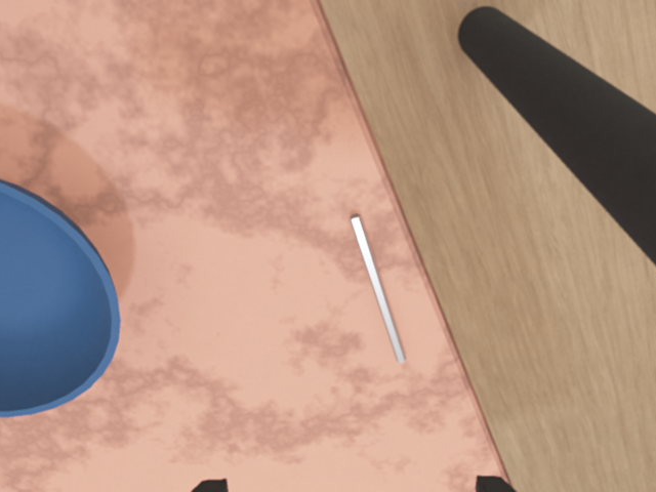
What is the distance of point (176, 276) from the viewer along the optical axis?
0.848 feet

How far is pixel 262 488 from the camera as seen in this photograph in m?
0.32

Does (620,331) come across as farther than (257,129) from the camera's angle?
Yes

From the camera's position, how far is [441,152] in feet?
3.92

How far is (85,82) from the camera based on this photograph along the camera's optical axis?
0.22 m

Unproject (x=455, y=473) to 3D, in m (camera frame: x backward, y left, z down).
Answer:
(-0.316, -0.063, 0.112)

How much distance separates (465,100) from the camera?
114.9cm

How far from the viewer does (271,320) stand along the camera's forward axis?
269 mm

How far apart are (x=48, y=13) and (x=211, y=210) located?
8.3 centimetres

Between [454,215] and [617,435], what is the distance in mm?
769

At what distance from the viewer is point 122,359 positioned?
27.8cm

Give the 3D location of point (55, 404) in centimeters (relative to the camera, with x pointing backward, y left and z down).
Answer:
(-24.9, 10.2, 6.0)

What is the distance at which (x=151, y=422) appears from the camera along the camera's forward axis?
295mm

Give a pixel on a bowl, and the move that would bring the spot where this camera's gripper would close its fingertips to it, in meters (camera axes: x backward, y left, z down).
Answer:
[14, 300], offset (-0.108, 0.127, -0.034)

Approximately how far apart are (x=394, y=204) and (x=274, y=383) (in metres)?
0.10

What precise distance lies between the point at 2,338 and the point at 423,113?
3.236ft

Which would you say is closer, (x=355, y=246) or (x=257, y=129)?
(x=257, y=129)
